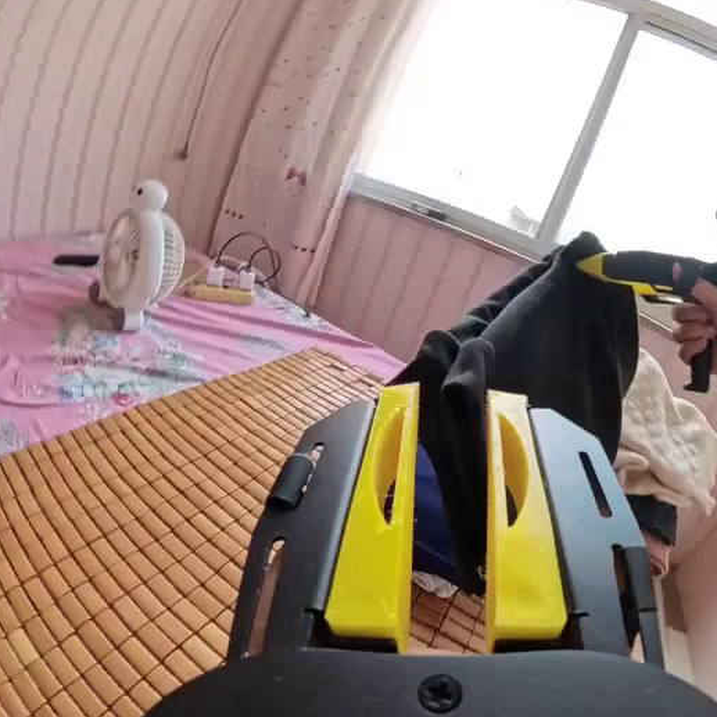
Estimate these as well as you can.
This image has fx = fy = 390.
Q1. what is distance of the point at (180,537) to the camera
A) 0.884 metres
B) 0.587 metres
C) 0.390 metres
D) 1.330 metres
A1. C)

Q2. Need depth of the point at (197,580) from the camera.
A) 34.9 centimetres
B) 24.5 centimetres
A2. A)

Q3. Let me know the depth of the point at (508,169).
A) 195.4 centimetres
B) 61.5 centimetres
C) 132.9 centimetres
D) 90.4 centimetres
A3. C)

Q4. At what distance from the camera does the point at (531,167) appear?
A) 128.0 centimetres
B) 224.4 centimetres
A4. A)

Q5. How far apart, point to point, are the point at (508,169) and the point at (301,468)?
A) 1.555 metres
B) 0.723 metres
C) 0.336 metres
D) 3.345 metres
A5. A)

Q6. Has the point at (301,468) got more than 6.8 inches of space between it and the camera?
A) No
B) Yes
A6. A)

